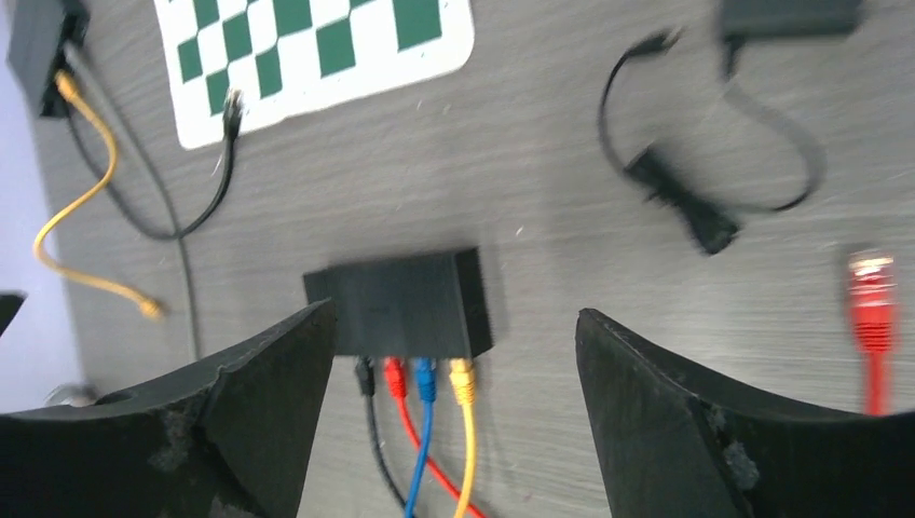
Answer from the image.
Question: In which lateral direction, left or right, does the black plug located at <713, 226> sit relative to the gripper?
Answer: I'm going with right.

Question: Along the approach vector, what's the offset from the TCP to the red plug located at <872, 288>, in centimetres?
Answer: About 3.3 cm along the axis.

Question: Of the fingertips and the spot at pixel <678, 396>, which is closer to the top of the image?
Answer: The fingertips are closer to the top edge than the spot at pixel <678, 396>.

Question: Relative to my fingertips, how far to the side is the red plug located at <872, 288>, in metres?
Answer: 0.176 m to the right, approximately.

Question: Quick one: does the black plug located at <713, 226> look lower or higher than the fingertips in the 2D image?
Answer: In the 2D image, the black plug located at <713, 226> appears higher than the fingertips.

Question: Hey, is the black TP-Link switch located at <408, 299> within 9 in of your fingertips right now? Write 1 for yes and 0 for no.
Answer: 1

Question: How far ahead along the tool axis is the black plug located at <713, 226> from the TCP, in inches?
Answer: That'd be 2.7 in.

